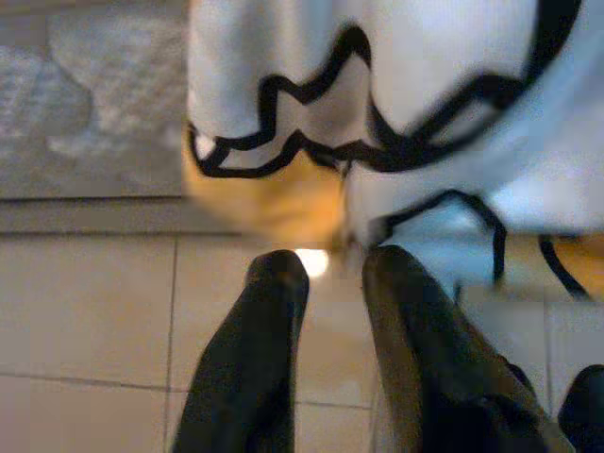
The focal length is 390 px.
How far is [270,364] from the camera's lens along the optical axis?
61mm

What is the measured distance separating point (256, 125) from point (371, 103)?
0.146ft

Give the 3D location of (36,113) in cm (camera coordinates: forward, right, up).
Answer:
(24.8, -17.6, 7.4)

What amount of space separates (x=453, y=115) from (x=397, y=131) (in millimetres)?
11

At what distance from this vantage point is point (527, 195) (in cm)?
8.9

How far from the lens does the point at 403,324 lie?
70mm

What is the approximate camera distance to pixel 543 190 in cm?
8.7

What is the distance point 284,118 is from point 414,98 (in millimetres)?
49

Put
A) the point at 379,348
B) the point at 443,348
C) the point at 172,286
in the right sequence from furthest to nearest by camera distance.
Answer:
the point at 172,286 > the point at 379,348 > the point at 443,348

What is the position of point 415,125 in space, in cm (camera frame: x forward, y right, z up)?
(7.4, 2.1, 1.9)

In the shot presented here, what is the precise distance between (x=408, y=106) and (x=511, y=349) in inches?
21.33

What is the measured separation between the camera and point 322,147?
121mm

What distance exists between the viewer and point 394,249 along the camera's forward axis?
8.9 centimetres

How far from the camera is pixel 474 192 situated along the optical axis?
0.09 metres

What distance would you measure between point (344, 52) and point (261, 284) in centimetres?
5.6

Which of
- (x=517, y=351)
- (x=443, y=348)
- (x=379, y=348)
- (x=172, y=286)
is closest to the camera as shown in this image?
(x=443, y=348)

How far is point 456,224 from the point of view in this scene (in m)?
0.10

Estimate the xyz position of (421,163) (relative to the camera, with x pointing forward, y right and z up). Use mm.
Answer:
(80, 24, 13)

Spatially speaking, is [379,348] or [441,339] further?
[379,348]

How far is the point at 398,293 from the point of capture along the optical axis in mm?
76

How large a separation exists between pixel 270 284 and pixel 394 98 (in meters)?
0.04

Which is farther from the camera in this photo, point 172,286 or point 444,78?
point 172,286

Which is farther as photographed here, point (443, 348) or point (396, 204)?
point (396, 204)
